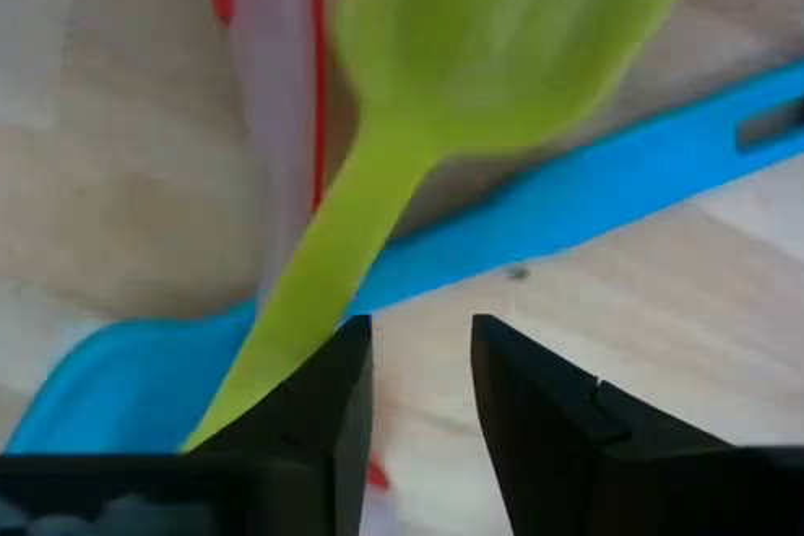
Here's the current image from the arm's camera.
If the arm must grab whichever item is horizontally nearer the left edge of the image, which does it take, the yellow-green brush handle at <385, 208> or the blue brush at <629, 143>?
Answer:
the yellow-green brush handle
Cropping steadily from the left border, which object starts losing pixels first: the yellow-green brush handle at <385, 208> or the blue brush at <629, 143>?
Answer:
the yellow-green brush handle
